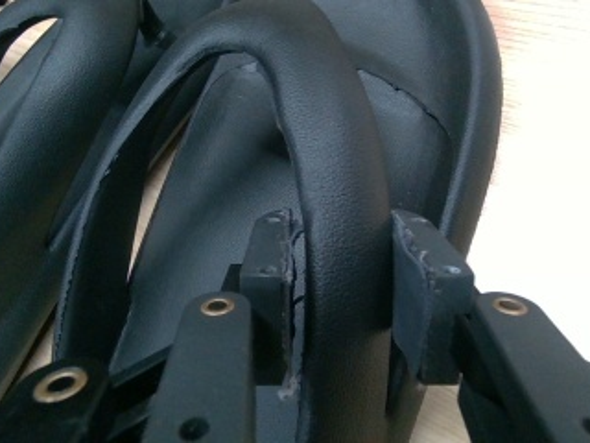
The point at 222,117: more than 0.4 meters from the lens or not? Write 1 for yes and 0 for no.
0
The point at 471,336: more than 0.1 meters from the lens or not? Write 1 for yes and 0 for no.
0
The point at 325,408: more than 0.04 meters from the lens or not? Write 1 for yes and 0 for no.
1
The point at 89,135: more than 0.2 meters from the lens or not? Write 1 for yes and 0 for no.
0
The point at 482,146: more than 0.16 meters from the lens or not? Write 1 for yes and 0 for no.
0
